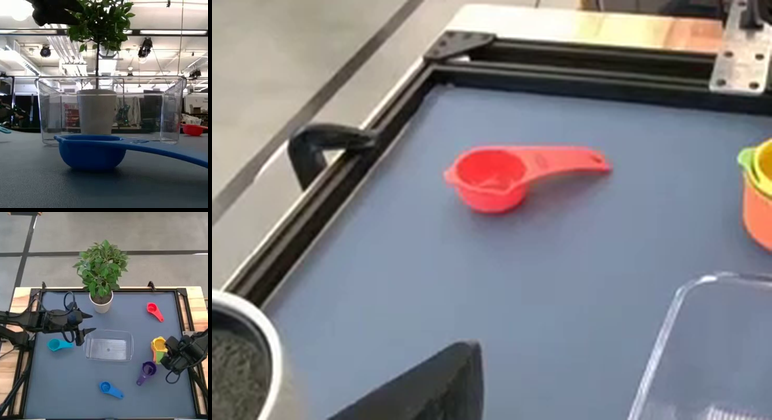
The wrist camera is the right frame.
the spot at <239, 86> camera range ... 102.4 inches
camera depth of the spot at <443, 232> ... 21.4 inches
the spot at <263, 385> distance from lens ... 12.0 inches
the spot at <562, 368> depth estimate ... 16.7 inches
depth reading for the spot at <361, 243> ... 21.6 inches
